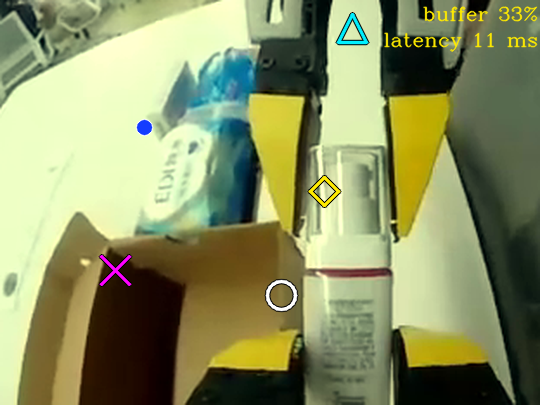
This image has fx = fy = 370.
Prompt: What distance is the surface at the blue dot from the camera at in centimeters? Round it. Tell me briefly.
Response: The camera is 54 cm from the surface at the blue dot.

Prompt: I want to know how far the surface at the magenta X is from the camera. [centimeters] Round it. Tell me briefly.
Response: 28 cm from the camera.

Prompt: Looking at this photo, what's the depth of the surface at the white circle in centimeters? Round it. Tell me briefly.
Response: The surface at the white circle sits about 21 cm away.

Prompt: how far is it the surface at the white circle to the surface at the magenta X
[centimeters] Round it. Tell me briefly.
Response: It comes to 15 cm.

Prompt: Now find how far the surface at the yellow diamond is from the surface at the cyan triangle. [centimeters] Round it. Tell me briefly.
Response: I get 51 cm.

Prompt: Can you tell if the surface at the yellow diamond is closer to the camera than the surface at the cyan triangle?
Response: Yep

